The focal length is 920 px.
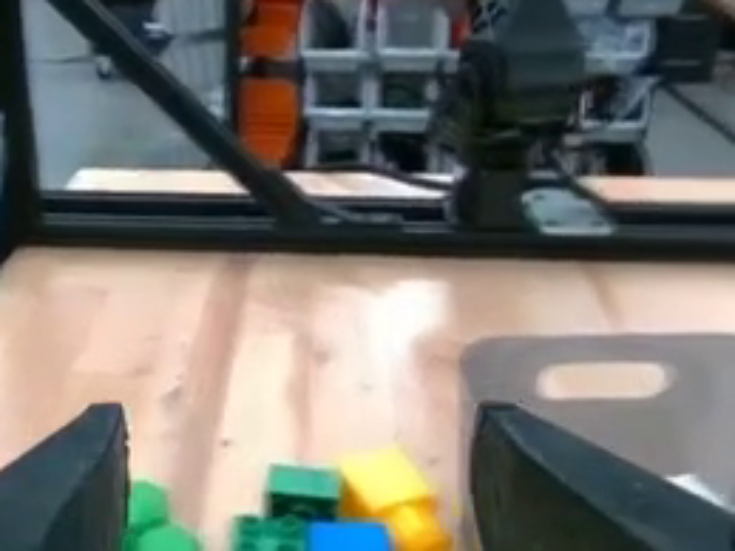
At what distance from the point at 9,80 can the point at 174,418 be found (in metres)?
0.295

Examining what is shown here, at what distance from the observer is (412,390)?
0.526m

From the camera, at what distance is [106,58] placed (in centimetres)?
62.4

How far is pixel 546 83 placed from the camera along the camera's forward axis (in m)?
0.641

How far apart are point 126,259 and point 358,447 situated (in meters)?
0.277

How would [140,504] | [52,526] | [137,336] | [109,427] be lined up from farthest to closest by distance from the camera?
1. [137,336]
2. [140,504]
3. [109,427]
4. [52,526]

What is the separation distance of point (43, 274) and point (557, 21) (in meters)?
0.392

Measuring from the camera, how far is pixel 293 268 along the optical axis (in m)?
0.669

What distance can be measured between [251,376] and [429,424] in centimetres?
10.7

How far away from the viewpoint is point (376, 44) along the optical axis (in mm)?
2218

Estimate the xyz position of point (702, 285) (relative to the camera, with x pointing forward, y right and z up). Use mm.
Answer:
(668, 221, -7)

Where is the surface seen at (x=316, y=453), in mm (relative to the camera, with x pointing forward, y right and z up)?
(466, -27, -90)

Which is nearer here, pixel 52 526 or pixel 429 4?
pixel 52 526

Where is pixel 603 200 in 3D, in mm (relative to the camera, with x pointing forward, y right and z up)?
(747, 175, 58)

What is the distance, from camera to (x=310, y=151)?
238.7cm

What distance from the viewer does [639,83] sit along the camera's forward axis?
226.0 cm

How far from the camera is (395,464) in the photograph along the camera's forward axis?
41.0 cm

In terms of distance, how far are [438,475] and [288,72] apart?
2286mm

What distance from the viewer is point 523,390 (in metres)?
0.419

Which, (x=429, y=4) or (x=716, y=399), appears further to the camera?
(x=429, y=4)

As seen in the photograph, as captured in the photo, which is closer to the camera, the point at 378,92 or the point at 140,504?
the point at 140,504

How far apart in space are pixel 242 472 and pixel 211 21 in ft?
7.709

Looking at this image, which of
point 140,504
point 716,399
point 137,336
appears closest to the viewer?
point 140,504
